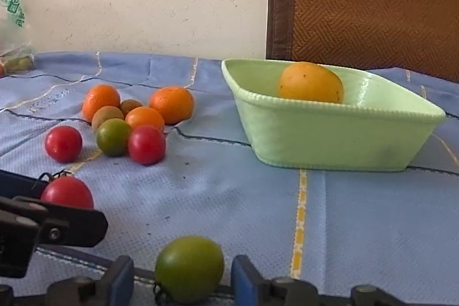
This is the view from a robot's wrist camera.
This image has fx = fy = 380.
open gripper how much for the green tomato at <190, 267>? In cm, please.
2.8 cm.
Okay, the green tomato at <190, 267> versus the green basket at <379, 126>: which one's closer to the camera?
The green tomato.
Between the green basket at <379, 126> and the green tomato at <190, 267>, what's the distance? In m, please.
0.179 m.
